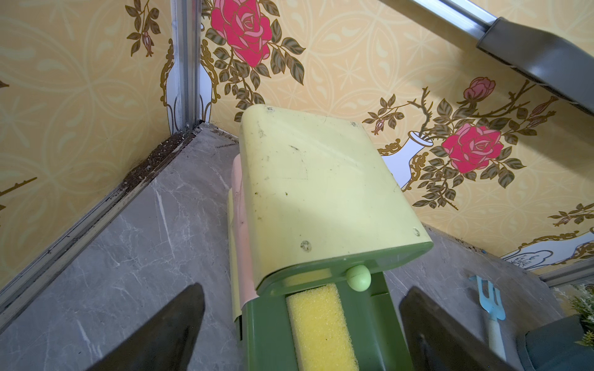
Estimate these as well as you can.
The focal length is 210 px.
Operator: How far off is the yellow sponge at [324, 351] from the fingertips in each gripper direction? Round it.
Robot: 3 centimetres to the right, 19 centimetres down and 7 centimetres forward
Operator: Tell me the sideways offset of the light green knob relative to the end effector. Round it.
Robot: 6 centimetres to the right
Operator: Project the fingertip-to-light green knob vector onto the approach axis: how long is it? Round it.
Robot: 8 centimetres
